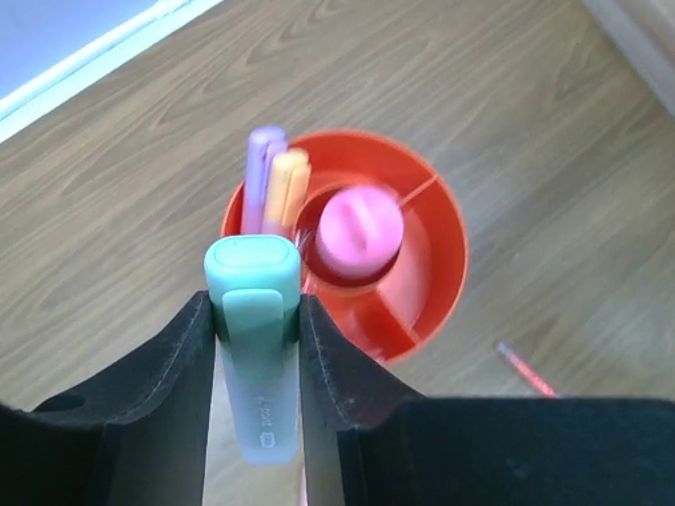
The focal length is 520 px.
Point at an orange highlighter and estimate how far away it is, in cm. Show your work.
Position in the image: (285, 188)
Edges: (267, 188), (307, 195)
Apparent span = sqrt((307 - 267)^2 + (195 - 188)^2) = 41 px
True span ≈ 2.3 cm
Depth = focal length * true span / apparent span = 520 * 2.3 / 41 = 29.2 cm
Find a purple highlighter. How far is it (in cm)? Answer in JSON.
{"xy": [265, 161], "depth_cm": 29.6}
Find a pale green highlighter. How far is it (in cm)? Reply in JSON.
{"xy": [254, 354], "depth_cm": 14.4}
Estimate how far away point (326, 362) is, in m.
0.093
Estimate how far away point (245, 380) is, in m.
0.154
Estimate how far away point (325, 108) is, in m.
0.437
